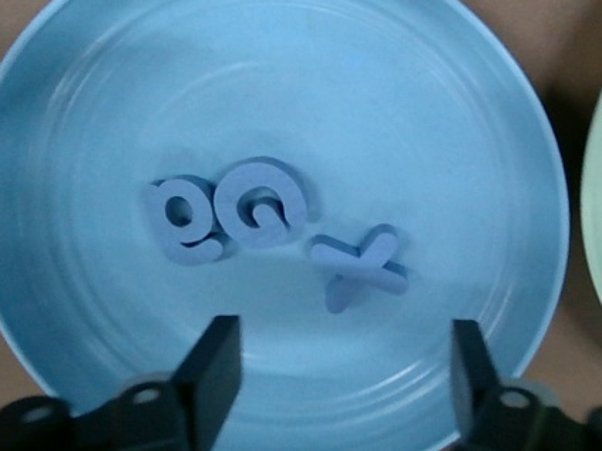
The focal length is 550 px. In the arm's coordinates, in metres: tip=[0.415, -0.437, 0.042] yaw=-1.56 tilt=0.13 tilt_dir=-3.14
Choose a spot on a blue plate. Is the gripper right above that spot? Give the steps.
Blue plate: at (219, 49)
Where the gripper would land: (352, 295)
Gap right in the picture ≈ -0.041 m
Gap up in the picture ≈ 0.090 m
Picture right, in the arm's axes = (cos(yaw), sin(yaw)) = (cos(-1.56), sin(-1.56)) = (0.011, -1.000)
Picture up, in the arm's axes = (-sin(yaw), cos(yaw)) = (1.000, 0.011)
Move = gap right · picture right + gap up · picture up = -0.041 · (0.011, -1.000) + 0.090 · (1.000, 0.011) = (0.090, 0.042) m
Target = tip + move = (0.415, -0.437) + (0.090, 0.042) = (0.505, -0.395) m
Length of the move = √(0.090² + 0.042²) = 0.099 m
Lined up (within 0.02 m)? 0.099 ≥ 0.02, so no
